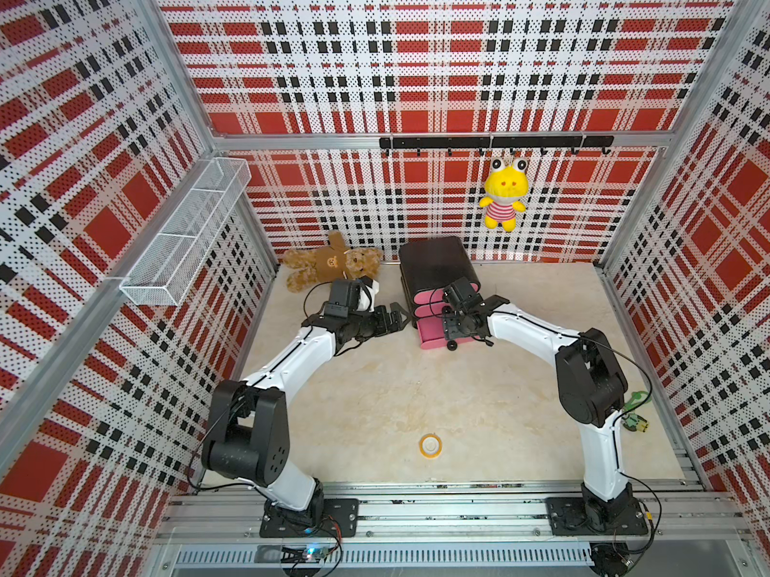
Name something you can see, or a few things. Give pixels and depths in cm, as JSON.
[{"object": "yellow frog plush toy", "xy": [506, 182], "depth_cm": 93.0}, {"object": "white wire mesh basket", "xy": [168, 267], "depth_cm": 71.0}, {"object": "aluminium mounting rail", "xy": [402, 514], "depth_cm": 76.5}, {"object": "black hook rail", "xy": [450, 146], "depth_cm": 90.0}]
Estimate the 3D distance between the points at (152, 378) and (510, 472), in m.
0.806
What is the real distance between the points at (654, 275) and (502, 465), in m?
0.705
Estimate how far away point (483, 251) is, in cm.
127.4
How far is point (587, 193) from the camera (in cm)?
107.5
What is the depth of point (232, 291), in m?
1.044
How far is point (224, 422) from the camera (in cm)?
45.5
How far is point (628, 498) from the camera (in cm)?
65.8
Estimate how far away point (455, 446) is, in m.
0.852
